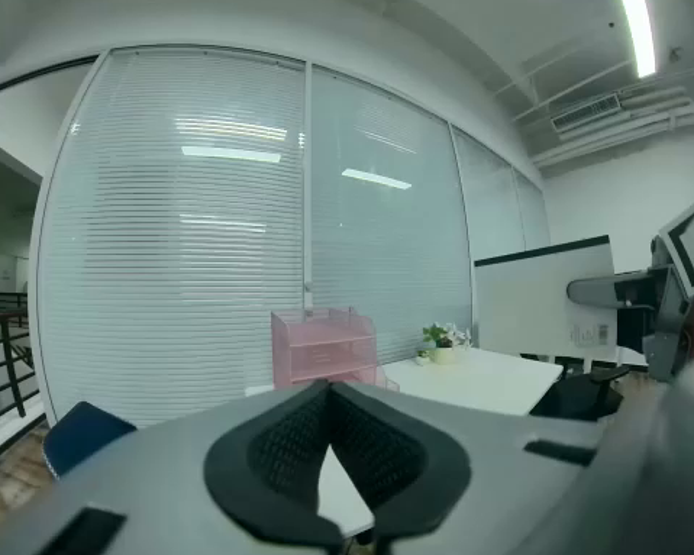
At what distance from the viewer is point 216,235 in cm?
72.8

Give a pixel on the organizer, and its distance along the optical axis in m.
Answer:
(323, 349), 0.549 m

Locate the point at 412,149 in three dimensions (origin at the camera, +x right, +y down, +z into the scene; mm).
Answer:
(421, -807, 1258)

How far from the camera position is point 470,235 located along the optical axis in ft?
4.687

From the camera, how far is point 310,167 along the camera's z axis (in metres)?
0.925

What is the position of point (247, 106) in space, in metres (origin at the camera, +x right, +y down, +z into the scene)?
(-0.454, -0.807, 0.809)

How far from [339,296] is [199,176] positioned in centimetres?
76.3

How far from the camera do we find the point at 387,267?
1067mm

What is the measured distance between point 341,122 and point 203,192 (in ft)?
2.599

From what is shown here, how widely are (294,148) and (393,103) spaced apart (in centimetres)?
87.6

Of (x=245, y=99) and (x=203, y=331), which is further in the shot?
(x=245, y=99)

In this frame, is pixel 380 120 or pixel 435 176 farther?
pixel 435 176

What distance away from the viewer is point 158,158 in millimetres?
627

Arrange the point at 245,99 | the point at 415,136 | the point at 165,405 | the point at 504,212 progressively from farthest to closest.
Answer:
the point at 504,212 → the point at 415,136 → the point at 245,99 → the point at 165,405

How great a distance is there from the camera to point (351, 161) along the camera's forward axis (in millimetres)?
1031

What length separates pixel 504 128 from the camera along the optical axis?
217.1 centimetres

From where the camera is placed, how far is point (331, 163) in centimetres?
97.5

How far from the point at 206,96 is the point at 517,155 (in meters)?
3.282
